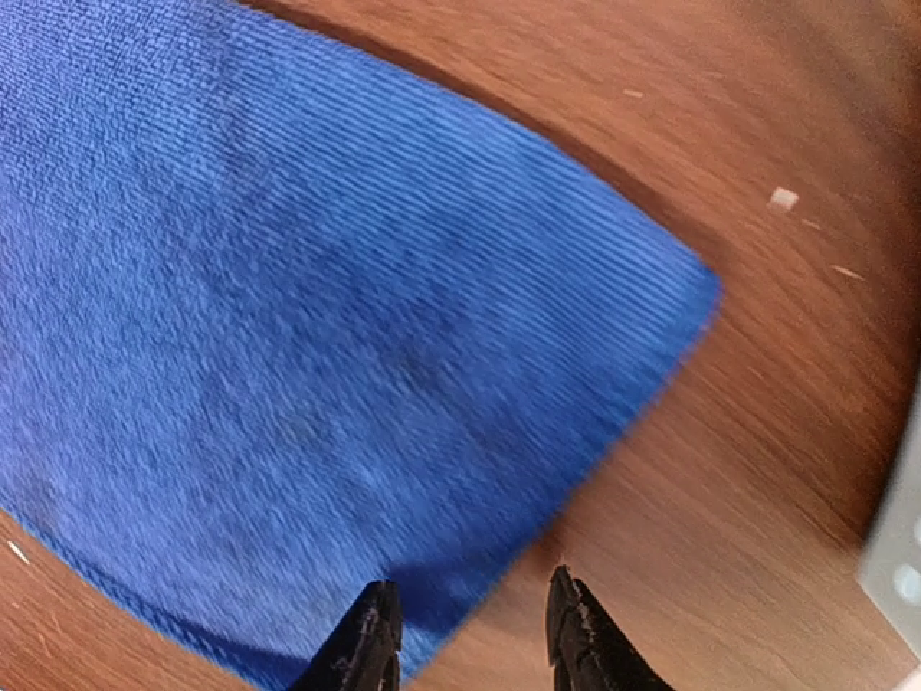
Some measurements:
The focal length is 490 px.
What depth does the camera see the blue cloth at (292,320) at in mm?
84 mm

